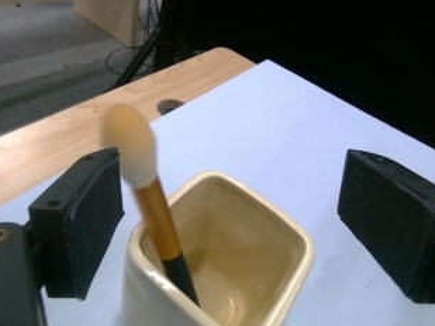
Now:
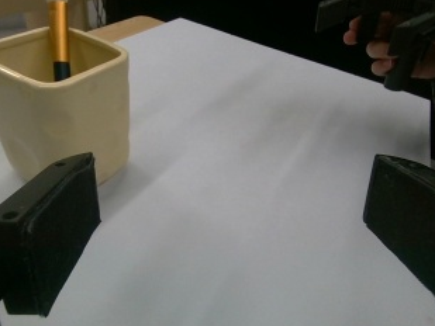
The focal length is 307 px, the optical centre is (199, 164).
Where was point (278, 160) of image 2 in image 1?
[412, 314]
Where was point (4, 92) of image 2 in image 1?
[168, 312]
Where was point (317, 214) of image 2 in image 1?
out of view
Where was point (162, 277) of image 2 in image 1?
out of view
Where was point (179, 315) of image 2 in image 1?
out of view
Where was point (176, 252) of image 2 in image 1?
out of view
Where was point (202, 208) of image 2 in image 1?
out of view
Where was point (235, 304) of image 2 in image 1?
out of view
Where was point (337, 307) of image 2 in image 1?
out of view
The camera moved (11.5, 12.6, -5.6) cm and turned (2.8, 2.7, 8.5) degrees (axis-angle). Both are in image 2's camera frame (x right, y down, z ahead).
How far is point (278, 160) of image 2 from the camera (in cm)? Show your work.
In image 1: (412, 314)
Lens distortion: small
With the camera's turn undone = (412, 314) rotated by (-2.8, -2.7, -8.5) degrees = (416, 296)
Shift in x = 416 - 278 = 138 px
Pixels from centre = 416 - 199 = 217 px
Depth = (focal length * move right - pixels from centre * move ahead) / shift = (307 * 11.5 - 217 * (-5.6)) / 138 = (3530.5 - (-1215.2)) / 138 = 4745.7 / 138 = 34.4 cm
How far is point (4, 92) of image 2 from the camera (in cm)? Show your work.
In image 1: (168, 312)
Lens distortion: small
With the camera's turn undone = (168, 312) rotated by (-2.8, -2.7, -8.5) degrees = (176, 336)
Shift in y = 336 - 92 = 244 px
Pixels from centre = 336 - 164 = 172 px
Depth = (focal length * move down - pixels from centre * move ahead) / shift = (307 * 12.6 - 172 * (-5.6)) / 244 = (3868.2 - (-963.2)) / 244 = 4831.4 / 244 = 19.8 cm
